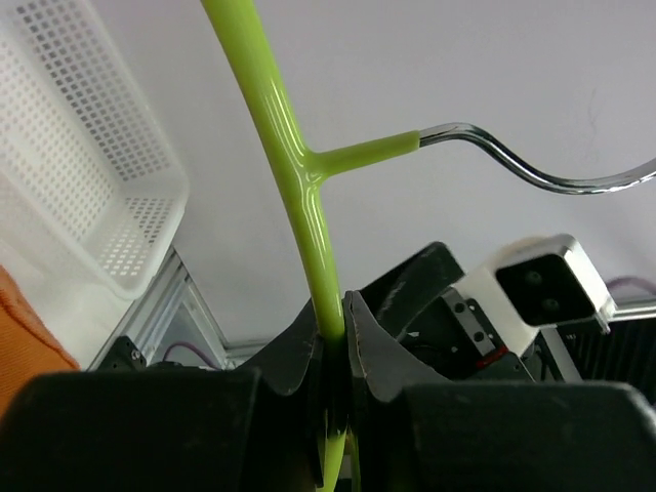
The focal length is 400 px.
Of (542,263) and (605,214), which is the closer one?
(542,263)

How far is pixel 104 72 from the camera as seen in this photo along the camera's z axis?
0.532 m

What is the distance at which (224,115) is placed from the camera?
604 mm

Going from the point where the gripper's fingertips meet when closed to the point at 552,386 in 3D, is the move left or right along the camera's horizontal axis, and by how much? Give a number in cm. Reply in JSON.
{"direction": "right", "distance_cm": 1.8}

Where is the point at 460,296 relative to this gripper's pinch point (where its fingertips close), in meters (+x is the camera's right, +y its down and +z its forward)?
(0.072, 0.009, 0.079)

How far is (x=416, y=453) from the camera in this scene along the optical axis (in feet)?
0.100

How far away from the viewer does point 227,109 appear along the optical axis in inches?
23.57

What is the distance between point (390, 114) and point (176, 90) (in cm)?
31.7

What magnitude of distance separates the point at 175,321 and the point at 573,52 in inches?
29.96

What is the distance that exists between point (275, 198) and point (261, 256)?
13.4cm

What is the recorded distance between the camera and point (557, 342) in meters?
3.931

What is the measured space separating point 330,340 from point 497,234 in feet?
2.192

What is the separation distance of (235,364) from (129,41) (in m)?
0.664

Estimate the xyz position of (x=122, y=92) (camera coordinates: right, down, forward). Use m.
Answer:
(-0.293, -0.214, 0.552)

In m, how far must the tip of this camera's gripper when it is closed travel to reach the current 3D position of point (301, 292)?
0.671

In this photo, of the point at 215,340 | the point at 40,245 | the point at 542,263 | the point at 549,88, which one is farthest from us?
the point at 215,340

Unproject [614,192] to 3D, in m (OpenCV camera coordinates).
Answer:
(0.453, -0.088, 0.638)

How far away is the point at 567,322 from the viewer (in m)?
0.218

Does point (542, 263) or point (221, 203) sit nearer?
point (542, 263)

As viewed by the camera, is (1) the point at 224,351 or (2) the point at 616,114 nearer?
(2) the point at 616,114

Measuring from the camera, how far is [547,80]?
21.49 inches

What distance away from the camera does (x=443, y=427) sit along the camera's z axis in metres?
0.031

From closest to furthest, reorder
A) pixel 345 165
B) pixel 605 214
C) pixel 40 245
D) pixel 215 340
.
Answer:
pixel 345 165
pixel 40 245
pixel 605 214
pixel 215 340

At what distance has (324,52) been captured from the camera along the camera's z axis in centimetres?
54.4

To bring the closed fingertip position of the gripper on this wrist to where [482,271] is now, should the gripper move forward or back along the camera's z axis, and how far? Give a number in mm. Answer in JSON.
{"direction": "forward", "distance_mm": 89}

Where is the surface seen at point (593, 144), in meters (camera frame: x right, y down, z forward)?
(0.390, -0.154, 0.593)

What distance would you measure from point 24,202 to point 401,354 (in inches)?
18.04
